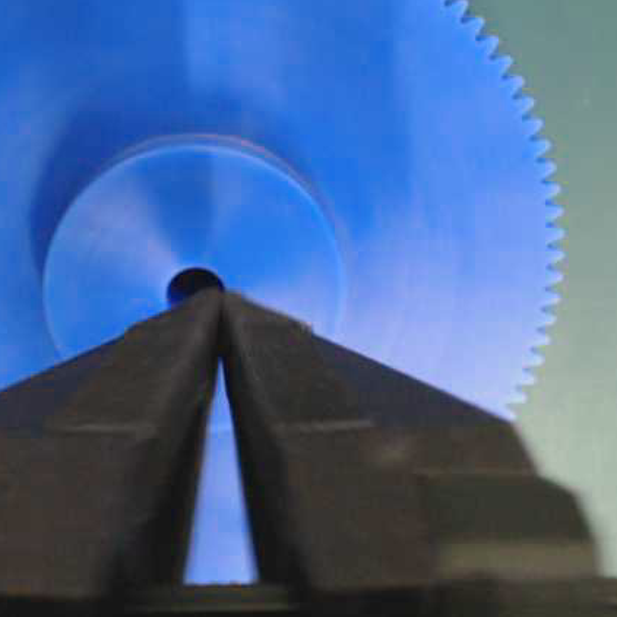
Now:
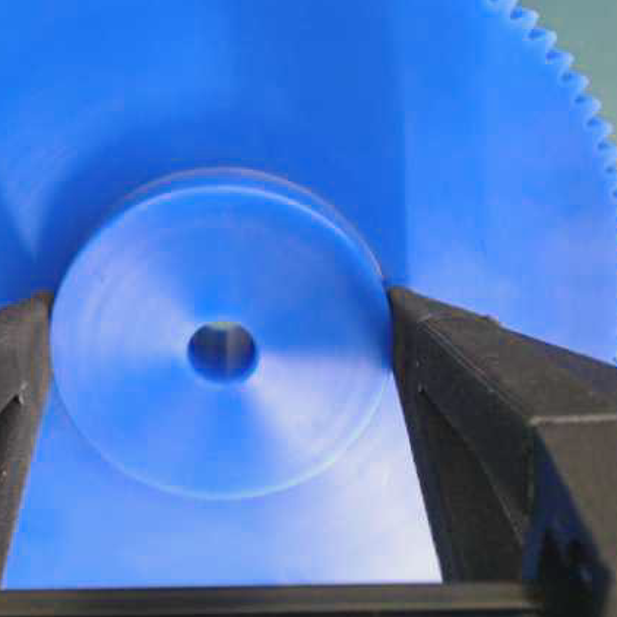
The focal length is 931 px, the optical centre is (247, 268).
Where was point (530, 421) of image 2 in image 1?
on the gripper
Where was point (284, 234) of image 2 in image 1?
moved
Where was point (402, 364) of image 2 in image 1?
on the gripper
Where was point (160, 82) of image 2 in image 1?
out of view
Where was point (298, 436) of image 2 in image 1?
out of view
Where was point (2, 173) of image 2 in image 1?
out of view
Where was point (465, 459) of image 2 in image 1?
on the gripper
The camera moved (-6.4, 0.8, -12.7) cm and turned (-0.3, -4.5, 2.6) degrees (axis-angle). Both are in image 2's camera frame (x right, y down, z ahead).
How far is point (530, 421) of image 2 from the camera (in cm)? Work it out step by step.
Same point in image 1: it moves with the camera, so can't triangulate
Depth ≈ 9.9 cm
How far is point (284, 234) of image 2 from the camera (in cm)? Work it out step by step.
Same point in image 1: it moved, so can't triangulate
Depth ≈ 17.0 cm
